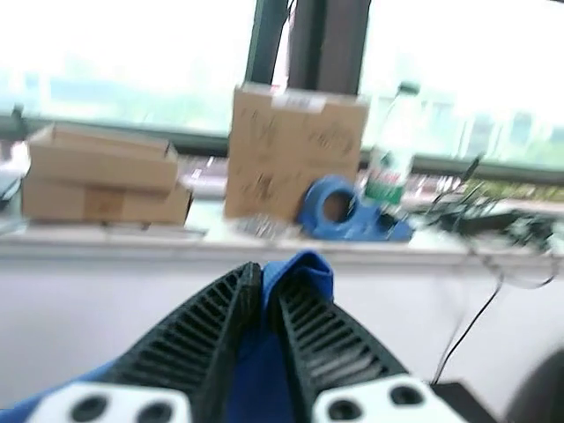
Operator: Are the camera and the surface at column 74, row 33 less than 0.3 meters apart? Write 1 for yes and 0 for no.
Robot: 0
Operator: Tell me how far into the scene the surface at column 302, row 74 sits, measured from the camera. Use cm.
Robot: Approximately 62.1 centimeters.
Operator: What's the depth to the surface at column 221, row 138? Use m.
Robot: Approximately 0.716 meters.
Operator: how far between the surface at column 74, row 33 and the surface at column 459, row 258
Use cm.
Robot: Approximately 72.5 centimeters.
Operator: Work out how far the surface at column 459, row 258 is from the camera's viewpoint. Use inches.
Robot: Approximately 24.0 inches.
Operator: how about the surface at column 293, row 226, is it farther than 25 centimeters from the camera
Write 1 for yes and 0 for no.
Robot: 1
